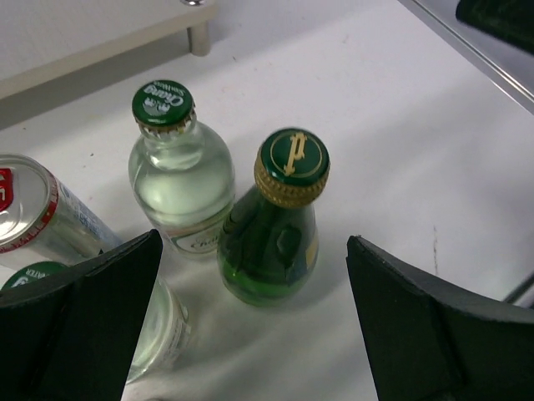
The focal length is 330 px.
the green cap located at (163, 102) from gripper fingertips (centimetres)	7
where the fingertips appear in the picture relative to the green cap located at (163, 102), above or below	below
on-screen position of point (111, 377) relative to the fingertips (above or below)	below
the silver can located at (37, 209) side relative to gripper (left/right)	left
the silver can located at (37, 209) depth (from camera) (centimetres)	16
